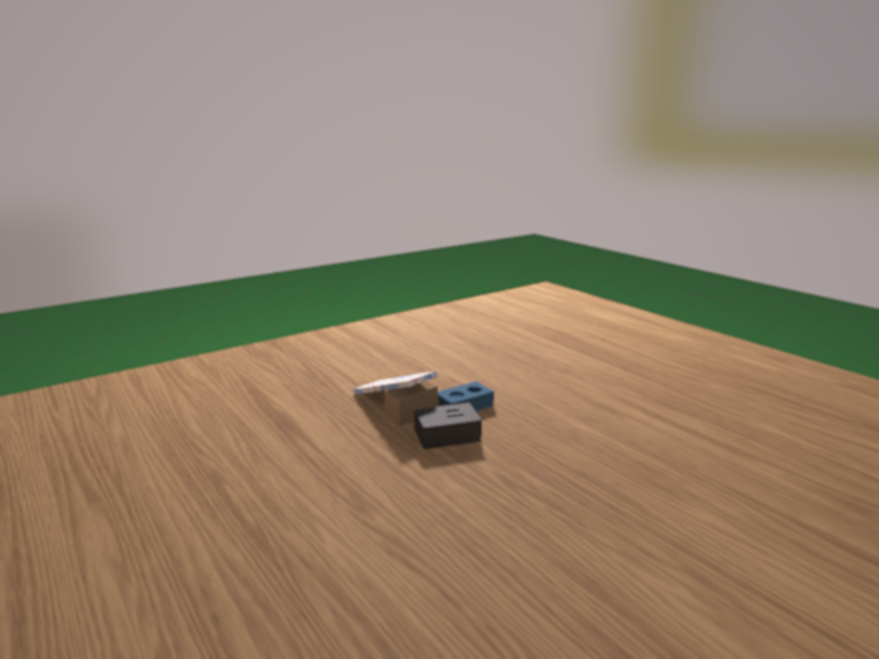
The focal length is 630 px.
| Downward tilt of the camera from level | 19 degrees |
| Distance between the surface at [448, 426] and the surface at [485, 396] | 11.6 cm |
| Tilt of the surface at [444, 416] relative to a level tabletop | 1 degree |
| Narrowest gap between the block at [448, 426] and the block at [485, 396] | 2.0 cm |
